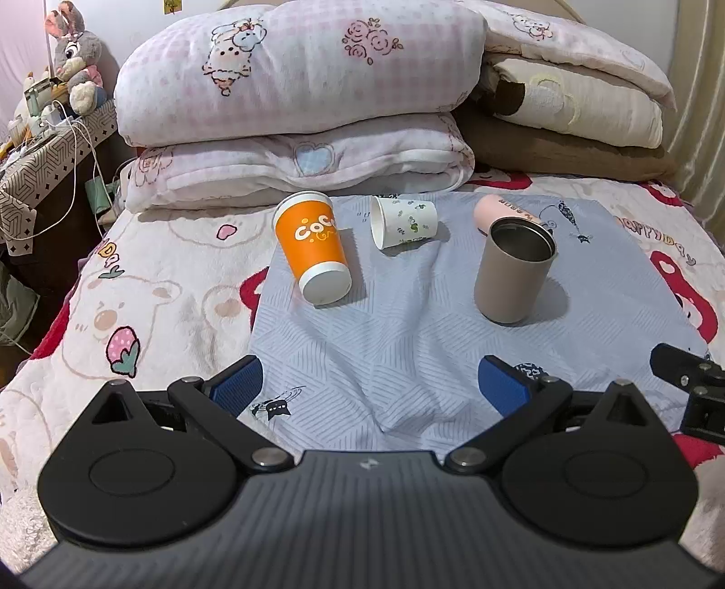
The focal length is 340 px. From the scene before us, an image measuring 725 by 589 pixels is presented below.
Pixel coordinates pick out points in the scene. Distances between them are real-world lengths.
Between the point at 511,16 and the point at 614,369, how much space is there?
2.188 ft

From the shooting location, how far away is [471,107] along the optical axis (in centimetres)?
65.1

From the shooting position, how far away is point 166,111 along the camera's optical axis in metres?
0.410

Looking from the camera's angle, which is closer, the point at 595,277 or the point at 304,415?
the point at 304,415

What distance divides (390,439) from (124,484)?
0.908 ft

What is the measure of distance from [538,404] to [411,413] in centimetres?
23.8

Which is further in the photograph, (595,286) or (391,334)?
(595,286)

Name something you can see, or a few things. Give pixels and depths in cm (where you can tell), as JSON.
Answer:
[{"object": "plush rabbit", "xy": [74, 54]}, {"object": "grey metal cup", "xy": [514, 269], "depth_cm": 31.3}, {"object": "pale blue cloth", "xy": [389, 362], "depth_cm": 33.7}, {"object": "pink cup", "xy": [503, 212]}, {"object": "small white floral paper cup", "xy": [403, 222], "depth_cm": 43.5}]

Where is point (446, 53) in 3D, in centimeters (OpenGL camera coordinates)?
(11.9, 33.9, -41.2)

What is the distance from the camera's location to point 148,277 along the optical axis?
456 millimetres

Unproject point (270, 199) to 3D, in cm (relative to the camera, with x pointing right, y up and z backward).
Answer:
(-16.8, 14.3, -56.6)

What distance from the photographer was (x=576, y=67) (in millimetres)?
517

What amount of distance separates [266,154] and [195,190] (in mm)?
137

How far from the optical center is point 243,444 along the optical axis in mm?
63

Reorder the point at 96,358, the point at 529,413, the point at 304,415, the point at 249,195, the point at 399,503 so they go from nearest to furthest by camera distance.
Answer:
the point at 399,503, the point at 529,413, the point at 304,415, the point at 96,358, the point at 249,195

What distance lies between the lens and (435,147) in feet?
1.685

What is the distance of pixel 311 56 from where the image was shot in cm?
40.5

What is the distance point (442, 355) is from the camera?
0.346 meters
